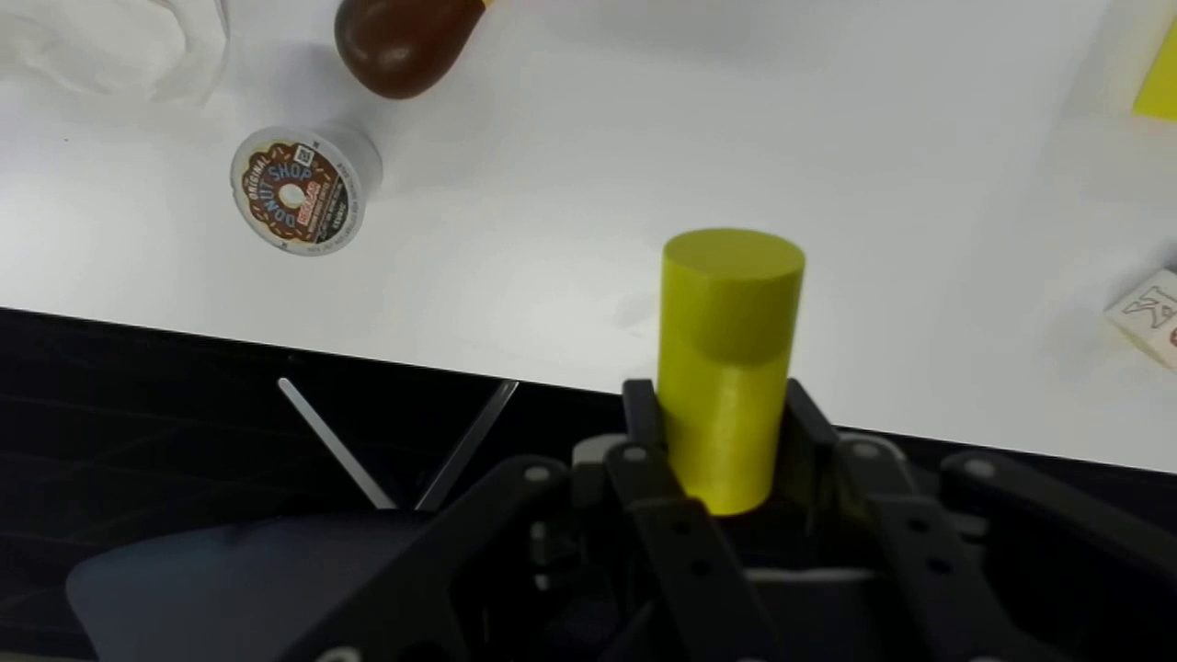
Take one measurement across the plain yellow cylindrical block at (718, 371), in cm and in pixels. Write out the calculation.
Real span ~ 2.7 cm
Edges: (657, 362), (786, 381)
Span in the image = sqrt((786 - 657)**2 + (381 - 362)**2) = 130 px
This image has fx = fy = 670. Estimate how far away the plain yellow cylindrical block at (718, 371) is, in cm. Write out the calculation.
Distance = focal length * real span / span in the image = 670 * 2.7 / 130 = 13.9 cm
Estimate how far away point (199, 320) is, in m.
0.32
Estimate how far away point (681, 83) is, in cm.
27.5
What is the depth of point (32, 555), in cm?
131.6
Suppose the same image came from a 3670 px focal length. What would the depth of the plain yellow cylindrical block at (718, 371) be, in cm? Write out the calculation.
Distance = focal length * real span / span in the image = 3670 * 2.7 / 130 = 76.2 cm
